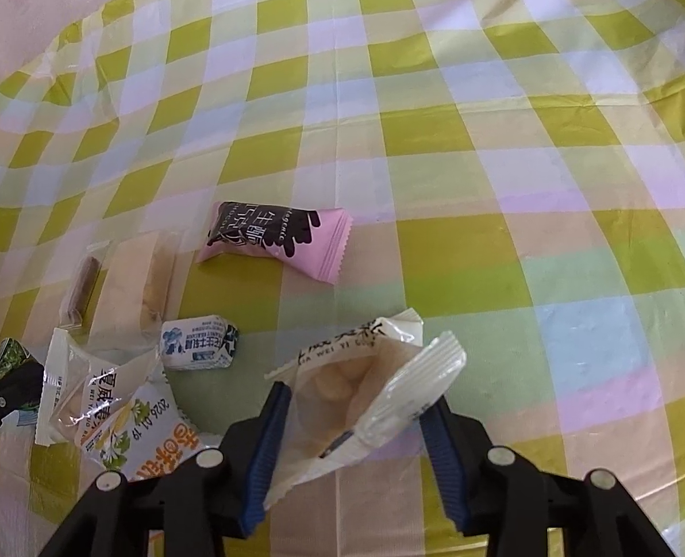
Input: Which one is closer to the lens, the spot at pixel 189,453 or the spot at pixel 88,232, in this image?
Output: The spot at pixel 189,453.
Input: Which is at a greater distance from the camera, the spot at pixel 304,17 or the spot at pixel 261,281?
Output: The spot at pixel 304,17.
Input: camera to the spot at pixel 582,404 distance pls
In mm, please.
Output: 110 millimetres.
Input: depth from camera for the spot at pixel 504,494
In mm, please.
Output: 60 millimetres.
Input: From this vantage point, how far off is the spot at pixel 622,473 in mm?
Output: 90 millimetres.
